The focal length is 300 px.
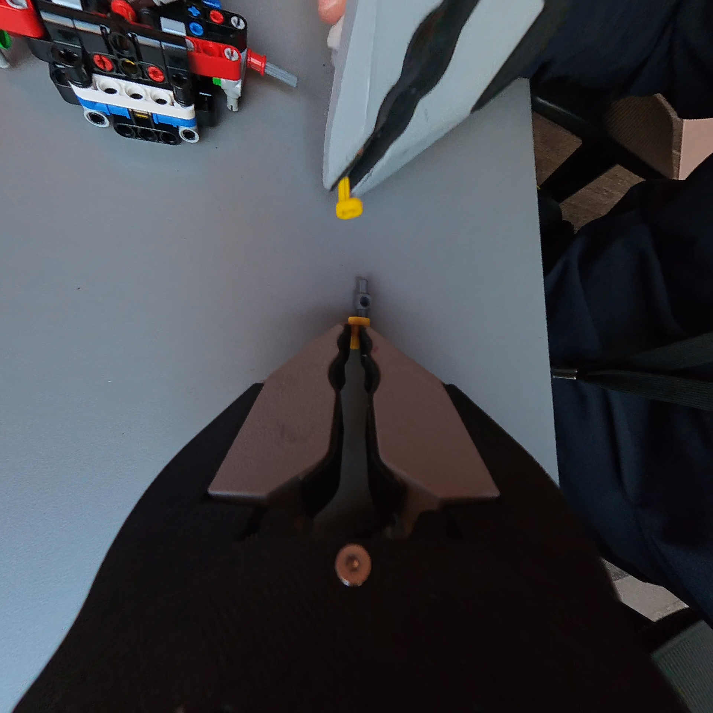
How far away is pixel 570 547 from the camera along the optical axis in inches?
2.20

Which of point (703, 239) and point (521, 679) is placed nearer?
point (521, 679)

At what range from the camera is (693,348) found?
0.567 feet

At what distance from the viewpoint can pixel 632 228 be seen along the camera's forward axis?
8.79 inches

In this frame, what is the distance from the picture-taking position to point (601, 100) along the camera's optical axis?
0.990ft

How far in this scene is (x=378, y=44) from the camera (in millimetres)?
101

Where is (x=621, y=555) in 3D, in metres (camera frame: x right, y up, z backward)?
(0.204, -0.153, -0.231)

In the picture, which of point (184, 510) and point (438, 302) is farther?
point (438, 302)

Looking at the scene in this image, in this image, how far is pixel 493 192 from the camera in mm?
206

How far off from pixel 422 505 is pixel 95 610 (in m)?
0.06

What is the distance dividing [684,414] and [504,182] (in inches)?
7.43

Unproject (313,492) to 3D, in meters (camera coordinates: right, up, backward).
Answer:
(-0.010, -0.032, -0.070)

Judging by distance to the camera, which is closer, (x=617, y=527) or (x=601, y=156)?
(x=617, y=527)

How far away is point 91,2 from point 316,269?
0.390ft

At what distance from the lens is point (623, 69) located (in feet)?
0.74

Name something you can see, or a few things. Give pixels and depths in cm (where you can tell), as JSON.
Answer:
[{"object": "grey table", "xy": [154, 308], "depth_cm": 12.5}, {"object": "small grey connector", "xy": [362, 298], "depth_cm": 15.7}, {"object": "small yellow pin", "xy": [355, 334]}]

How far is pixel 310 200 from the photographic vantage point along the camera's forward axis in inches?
6.14

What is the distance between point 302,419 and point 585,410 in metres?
0.24
